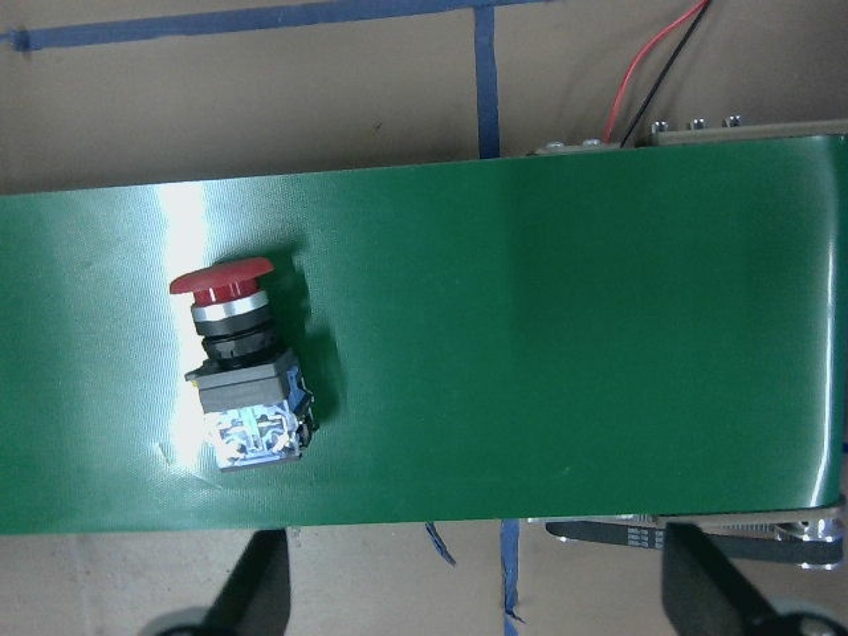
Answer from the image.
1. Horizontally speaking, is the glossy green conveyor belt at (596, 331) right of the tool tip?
yes
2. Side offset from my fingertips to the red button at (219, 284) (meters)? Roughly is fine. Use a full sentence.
For the fingers to line up with the red button at (219, 284), the hand should shift 0.09 m to the left.
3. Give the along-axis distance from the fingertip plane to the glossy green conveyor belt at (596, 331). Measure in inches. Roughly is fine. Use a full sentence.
Along the gripper's pointing direction, the glossy green conveyor belt at (596, 331) lies ahead of the fingertips by 4 in.
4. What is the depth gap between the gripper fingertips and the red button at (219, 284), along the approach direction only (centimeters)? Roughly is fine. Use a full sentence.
The approach-axis offset between the TCP and the red button at (219, 284) is 8 cm.
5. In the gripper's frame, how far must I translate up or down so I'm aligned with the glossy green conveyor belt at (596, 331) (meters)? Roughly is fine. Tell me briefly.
Move 0.04 m up.
